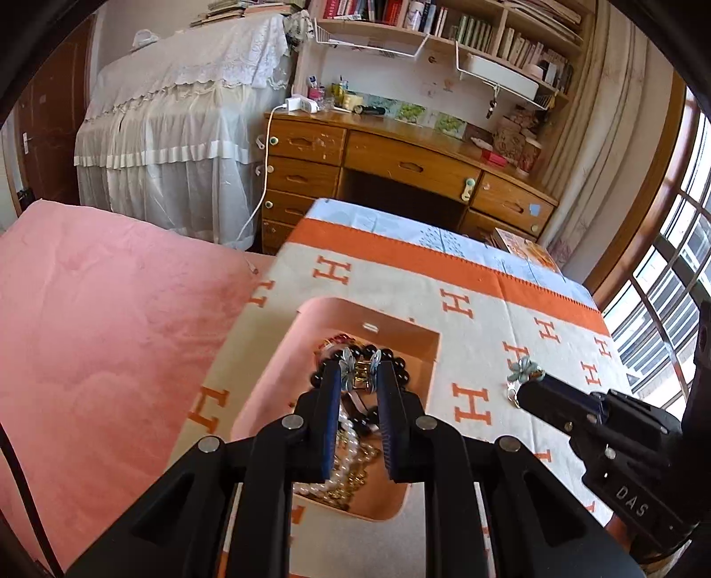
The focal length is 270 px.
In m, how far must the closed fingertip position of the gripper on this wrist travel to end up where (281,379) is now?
0.130

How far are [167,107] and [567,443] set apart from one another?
62.08 inches

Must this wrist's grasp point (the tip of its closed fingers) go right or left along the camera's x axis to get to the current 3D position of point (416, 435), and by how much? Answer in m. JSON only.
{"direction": "right", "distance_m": 0.019}

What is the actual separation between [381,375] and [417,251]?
1.136ft

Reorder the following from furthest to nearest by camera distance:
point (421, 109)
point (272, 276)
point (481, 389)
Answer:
point (421, 109)
point (272, 276)
point (481, 389)

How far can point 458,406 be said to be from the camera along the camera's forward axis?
0.251 meters

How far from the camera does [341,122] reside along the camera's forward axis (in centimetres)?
81.5

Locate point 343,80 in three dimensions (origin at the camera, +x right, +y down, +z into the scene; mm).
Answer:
(-52, -1138, 1068)

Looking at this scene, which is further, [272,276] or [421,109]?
[421,109]

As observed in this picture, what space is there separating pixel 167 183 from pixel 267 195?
20.64 inches

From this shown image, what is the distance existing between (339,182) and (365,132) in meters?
0.227

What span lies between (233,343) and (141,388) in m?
0.226

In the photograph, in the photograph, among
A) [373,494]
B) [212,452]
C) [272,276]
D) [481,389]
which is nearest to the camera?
[212,452]

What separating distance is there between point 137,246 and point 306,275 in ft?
1.638

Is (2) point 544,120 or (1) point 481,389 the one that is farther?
(2) point 544,120

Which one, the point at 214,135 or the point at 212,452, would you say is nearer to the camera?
the point at 212,452

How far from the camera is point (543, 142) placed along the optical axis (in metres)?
0.885

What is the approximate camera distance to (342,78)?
106.3cm

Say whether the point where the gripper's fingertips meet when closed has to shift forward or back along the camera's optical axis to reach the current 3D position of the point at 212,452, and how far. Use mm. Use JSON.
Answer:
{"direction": "back", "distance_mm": 67}

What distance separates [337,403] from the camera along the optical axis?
97mm

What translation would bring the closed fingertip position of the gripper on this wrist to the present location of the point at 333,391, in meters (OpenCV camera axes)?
(-0.007, -0.001, -0.031)

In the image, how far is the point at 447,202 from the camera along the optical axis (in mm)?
985

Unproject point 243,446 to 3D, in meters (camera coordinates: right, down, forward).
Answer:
(-0.035, 0.045, 0.072)

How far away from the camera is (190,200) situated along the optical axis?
3.413 ft

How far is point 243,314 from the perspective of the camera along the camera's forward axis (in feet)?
0.931

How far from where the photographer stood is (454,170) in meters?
0.839

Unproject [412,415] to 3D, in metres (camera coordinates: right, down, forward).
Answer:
(0.020, 0.038, 0.085)
